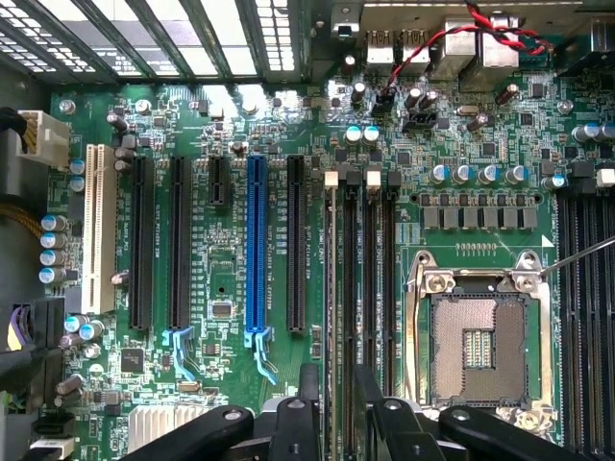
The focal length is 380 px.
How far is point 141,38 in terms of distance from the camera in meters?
0.166

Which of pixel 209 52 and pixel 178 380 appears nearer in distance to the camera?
pixel 209 52

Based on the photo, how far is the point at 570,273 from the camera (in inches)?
7.80

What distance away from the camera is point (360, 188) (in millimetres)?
199

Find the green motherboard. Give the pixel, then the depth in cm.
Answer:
(222, 125), 20.6 cm

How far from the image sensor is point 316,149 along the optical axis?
8.06 inches

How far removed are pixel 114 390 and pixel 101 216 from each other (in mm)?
93

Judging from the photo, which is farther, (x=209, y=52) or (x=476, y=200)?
(x=476, y=200)

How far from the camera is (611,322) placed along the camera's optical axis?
0.196 meters

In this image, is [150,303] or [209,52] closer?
[209,52]

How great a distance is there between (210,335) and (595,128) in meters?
0.229

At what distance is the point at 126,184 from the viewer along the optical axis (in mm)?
205

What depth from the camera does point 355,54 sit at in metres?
0.202

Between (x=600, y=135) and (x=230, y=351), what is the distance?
0.745ft

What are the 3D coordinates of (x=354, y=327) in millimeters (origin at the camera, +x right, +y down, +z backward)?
(25, 48, -198)

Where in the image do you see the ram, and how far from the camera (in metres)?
(333, 287), 0.200 metres

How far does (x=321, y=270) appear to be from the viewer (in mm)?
202

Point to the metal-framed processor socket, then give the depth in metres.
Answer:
[479, 346], 0.197 metres

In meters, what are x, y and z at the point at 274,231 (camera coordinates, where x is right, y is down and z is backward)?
(-0.017, -0.002, -0.203)

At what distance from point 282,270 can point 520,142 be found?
0.146 meters
